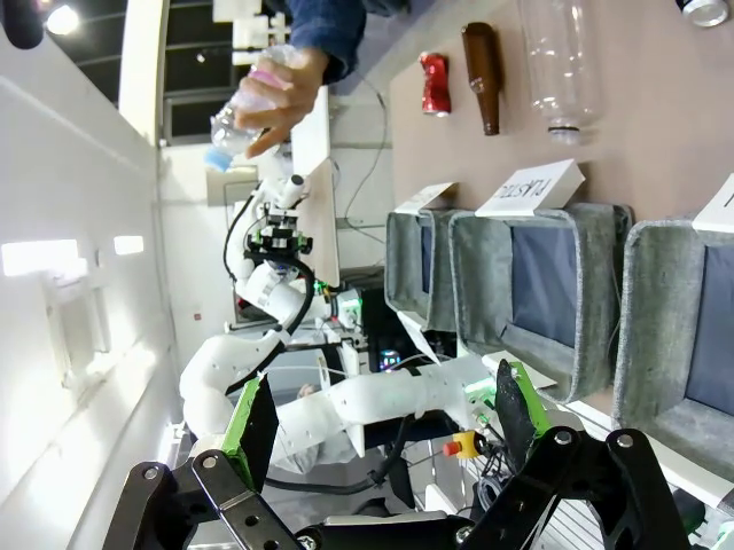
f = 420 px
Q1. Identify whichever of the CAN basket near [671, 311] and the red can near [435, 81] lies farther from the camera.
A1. The red can.

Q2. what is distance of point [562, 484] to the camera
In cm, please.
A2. About 8.6 cm.

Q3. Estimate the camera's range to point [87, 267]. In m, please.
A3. About 2.678 m.

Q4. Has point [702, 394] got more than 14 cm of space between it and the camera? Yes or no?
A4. Yes.

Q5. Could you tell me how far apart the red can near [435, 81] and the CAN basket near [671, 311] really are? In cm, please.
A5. About 61.6 cm.

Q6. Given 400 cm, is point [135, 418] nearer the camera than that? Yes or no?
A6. Yes.

